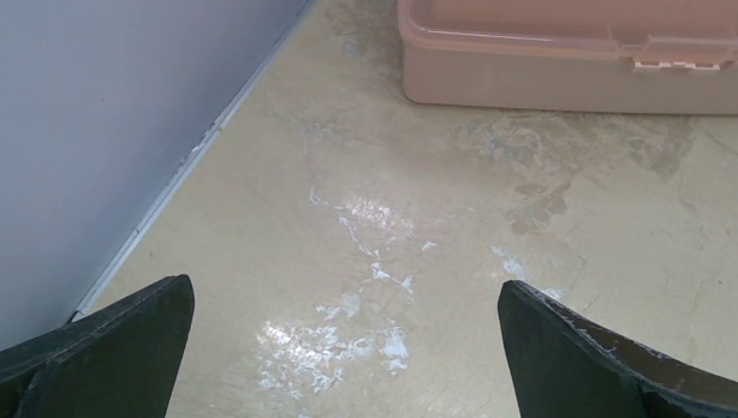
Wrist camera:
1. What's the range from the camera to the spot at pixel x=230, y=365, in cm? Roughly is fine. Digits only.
41
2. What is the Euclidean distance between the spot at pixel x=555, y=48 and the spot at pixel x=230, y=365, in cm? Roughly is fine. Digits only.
35
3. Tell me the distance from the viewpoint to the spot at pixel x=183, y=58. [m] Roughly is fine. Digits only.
0.43
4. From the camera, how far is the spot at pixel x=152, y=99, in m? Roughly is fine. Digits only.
0.42
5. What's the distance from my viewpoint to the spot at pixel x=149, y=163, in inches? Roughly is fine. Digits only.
18
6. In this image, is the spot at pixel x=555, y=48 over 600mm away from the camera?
no
